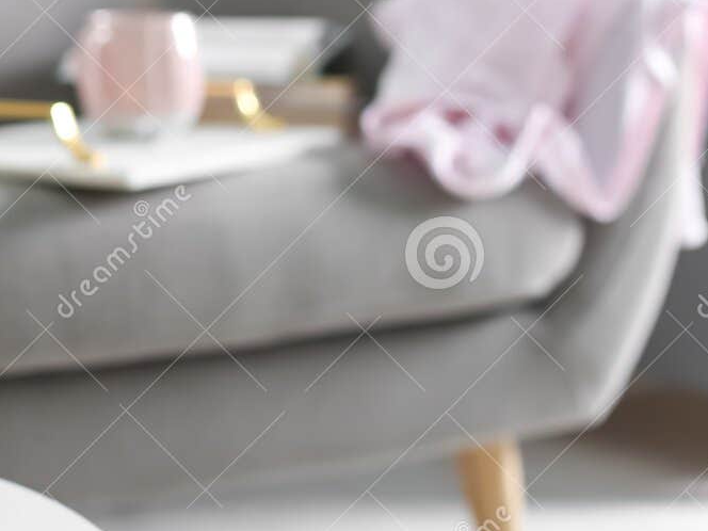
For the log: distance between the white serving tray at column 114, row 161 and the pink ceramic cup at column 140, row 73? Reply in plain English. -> Best guess: 0.20m.
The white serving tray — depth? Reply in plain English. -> Roughly 2.10m.
